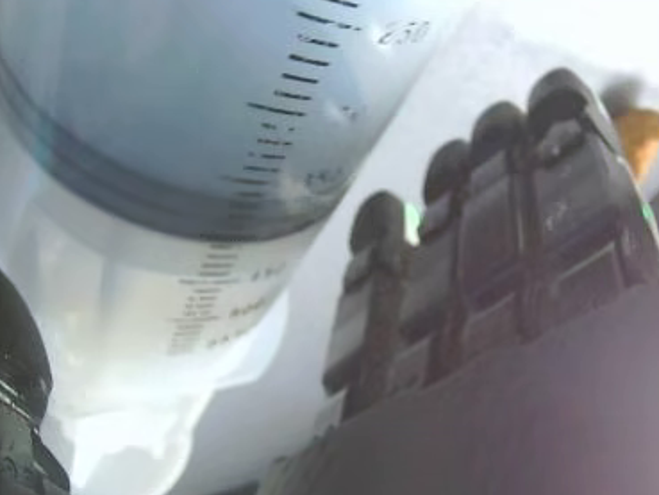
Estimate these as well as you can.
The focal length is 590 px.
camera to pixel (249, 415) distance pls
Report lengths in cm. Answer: Seen from the camera, pixel (249, 415) lies at a depth of 46.3 cm.
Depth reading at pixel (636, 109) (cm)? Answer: From the lens, pixel (636, 109) is about 25.3 cm away.
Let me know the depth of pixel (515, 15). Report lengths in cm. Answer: Pixel (515, 15) is at a depth of 19.0 cm.
